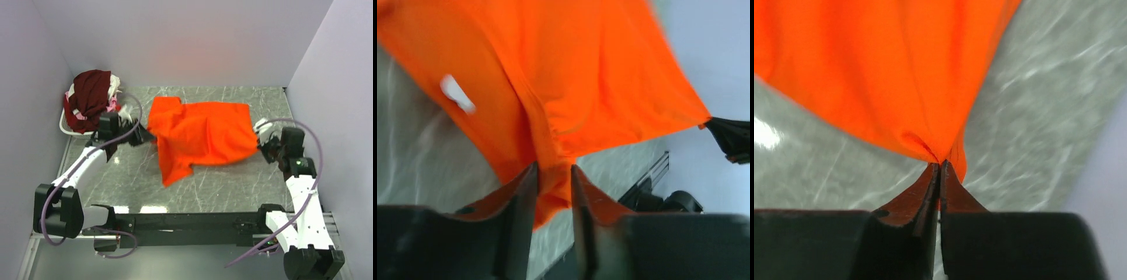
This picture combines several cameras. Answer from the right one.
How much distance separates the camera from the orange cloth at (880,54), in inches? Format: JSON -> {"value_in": 10.9}
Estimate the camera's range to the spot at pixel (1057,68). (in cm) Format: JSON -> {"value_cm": 35.1}
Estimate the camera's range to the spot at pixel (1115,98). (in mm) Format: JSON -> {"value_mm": 385}
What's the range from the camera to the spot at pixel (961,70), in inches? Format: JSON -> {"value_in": 11.8}
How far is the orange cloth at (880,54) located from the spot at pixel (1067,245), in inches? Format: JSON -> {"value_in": 11.0}
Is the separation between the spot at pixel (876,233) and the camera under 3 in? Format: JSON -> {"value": true}
